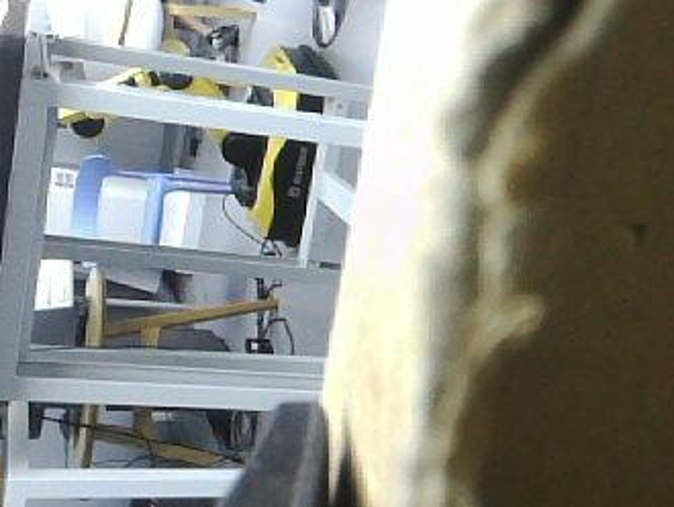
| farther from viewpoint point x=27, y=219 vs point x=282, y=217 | Point x=282, y=217 |
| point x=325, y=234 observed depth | 3.04 m |
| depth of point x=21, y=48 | 1.72 m |
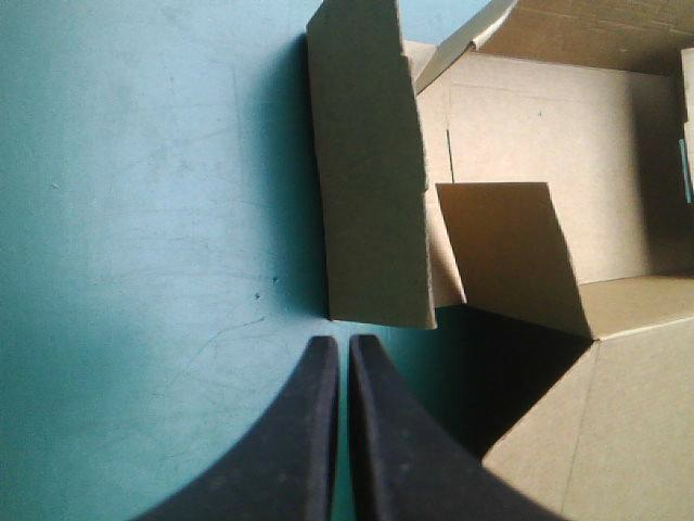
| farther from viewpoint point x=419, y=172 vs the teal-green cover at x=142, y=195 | The teal-green cover at x=142, y=195 |
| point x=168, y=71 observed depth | 0.28 m |
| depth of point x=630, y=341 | 0.26 m |
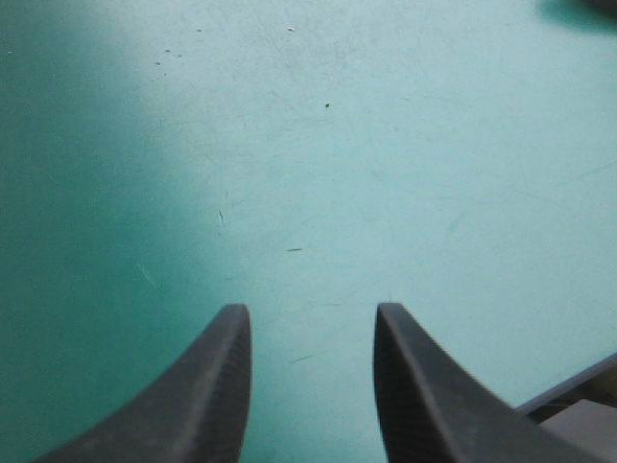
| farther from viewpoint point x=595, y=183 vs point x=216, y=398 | Point x=595, y=183 |
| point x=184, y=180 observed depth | 0.34 m |
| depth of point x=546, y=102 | 0.36 m |
